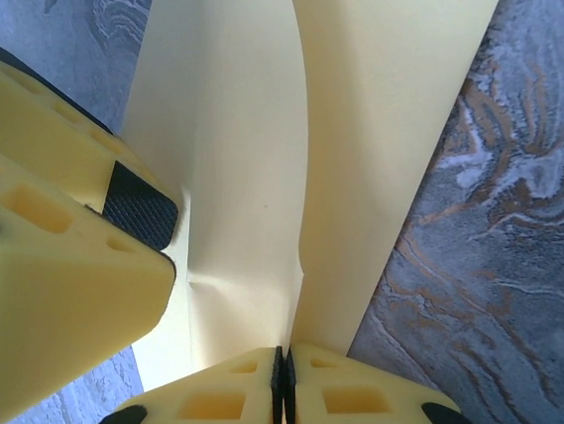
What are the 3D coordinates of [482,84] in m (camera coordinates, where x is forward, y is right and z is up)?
(0.073, 0.038, 0.024)

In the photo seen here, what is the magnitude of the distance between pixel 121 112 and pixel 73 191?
0.112 feet

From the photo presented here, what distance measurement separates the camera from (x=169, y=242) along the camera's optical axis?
11.3 cm

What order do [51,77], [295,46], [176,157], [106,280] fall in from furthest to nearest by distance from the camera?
1. [51,77]
2. [176,157]
3. [295,46]
4. [106,280]

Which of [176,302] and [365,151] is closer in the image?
[365,151]

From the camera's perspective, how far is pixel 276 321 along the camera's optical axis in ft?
0.315

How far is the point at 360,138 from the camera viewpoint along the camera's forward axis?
3.29 inches

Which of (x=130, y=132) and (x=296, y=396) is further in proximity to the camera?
(x=130, y=132)

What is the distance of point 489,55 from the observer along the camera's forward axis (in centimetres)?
7.2

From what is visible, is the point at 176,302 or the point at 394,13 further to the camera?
the point at 176,302

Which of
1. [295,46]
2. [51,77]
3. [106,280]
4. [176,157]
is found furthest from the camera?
[51,77]

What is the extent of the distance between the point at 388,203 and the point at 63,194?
0.062m

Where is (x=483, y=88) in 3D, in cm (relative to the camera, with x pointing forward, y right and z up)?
(7.2, 3.8, 2.3)

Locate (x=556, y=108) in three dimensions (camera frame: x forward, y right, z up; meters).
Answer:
(0.067, 0.048, 0.018)

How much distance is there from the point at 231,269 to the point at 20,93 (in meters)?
0.068

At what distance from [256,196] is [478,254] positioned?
0.052 metres

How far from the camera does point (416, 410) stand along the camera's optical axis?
6.1cm

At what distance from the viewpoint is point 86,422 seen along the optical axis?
142 mm

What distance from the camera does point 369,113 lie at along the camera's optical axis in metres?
0.082

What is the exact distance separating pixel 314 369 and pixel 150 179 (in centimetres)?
7.0

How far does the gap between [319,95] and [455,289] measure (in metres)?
0.051

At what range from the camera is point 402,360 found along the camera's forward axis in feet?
0.269

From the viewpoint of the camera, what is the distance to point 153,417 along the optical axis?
0.200 feet
